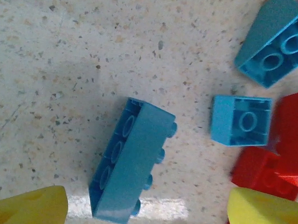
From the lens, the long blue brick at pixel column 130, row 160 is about 10.7 cm away.
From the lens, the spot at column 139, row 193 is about 11.1 cm away.
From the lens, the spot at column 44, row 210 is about 7.4 cm away.
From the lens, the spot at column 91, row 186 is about 13.2 cm away.
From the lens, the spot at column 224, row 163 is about 16.6 cm away.
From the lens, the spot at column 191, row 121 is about 15.2 cm away.
